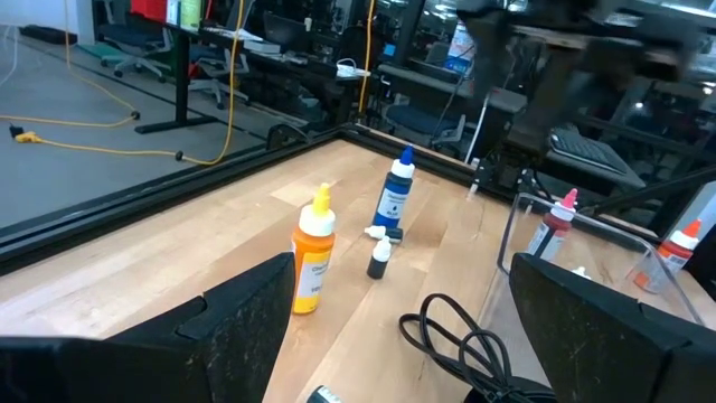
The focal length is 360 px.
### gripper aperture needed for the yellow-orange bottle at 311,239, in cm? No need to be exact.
About 3 centimeters.

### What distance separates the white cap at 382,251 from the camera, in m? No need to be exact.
Roughly 0.40 meters.

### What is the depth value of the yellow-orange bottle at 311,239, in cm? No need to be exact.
It's roughly 29 centimeters from the lens.

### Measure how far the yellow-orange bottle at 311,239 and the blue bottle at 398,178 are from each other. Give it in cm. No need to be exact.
My estimate is 19 centimeters.

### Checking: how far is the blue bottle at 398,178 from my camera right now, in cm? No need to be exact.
It's roughly 45 centimeters from the lens.

